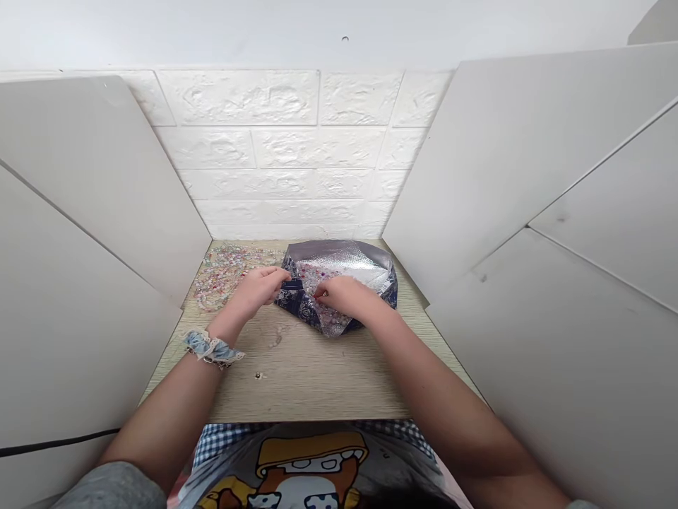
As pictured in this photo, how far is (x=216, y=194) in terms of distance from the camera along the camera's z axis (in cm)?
38.7

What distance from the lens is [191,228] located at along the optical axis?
38.1cm

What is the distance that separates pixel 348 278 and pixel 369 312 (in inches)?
2.89

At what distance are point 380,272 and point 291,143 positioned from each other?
330 mm

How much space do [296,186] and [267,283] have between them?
24.2 centimetres

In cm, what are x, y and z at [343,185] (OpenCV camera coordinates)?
(0.7, -16.4, 41.2)

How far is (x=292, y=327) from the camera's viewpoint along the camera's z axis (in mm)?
335

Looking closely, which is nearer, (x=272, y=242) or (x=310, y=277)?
(x=310, y=277)

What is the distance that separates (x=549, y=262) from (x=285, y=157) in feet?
1.170

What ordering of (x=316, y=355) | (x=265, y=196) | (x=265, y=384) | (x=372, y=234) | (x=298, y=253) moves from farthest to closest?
(x=372, y=234) → (x=298, y=253) → (x=265, y=196) → (x=316, y=355) → (x=265, y=384)

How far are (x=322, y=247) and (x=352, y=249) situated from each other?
0.060 meters

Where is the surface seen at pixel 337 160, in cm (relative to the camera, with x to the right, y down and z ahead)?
(-0.3, -19.9, 36.6)

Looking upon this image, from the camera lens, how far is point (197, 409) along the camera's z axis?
214 millimetres

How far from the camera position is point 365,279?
43.8 cm

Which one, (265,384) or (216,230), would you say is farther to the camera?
(216,230)

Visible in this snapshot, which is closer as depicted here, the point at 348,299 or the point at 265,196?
the point at 348,299

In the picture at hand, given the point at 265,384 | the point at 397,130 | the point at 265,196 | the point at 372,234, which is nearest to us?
the point at 265,384

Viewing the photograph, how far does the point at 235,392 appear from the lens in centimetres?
25.8

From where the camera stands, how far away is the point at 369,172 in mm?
398

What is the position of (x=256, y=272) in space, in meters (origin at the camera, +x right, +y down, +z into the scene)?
(-0.112, 0.033, 0.294)

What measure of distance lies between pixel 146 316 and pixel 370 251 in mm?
387

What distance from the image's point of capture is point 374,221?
50.7 cm

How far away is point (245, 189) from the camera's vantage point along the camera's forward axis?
0.385m
